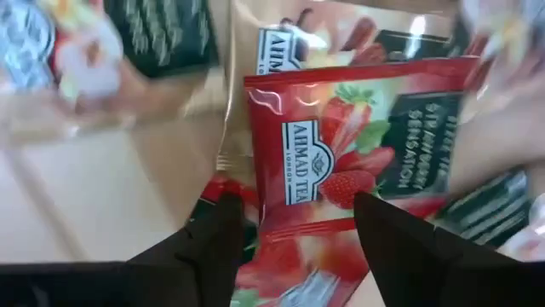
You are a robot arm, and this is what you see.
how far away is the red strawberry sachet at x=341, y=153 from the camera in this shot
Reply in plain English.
Looking through the camera, the red strawberry sachet at x=341, y=153 is about 0.097 m away.
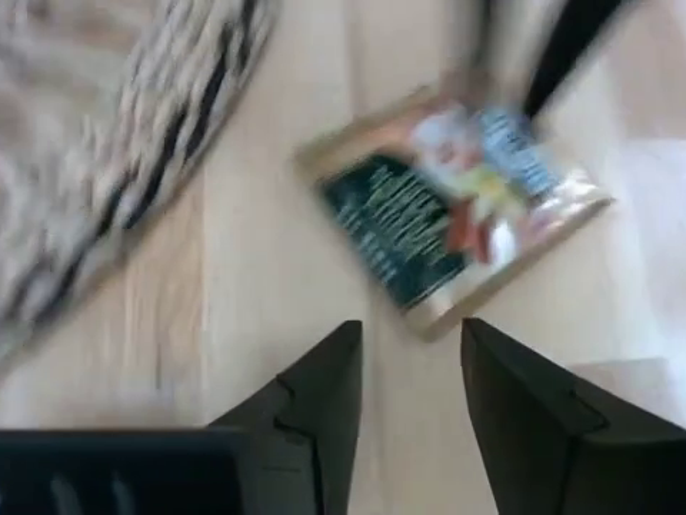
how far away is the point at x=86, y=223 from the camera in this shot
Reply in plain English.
Looking through the camera, the point at x=86, y=223 is about 0.115 m away.
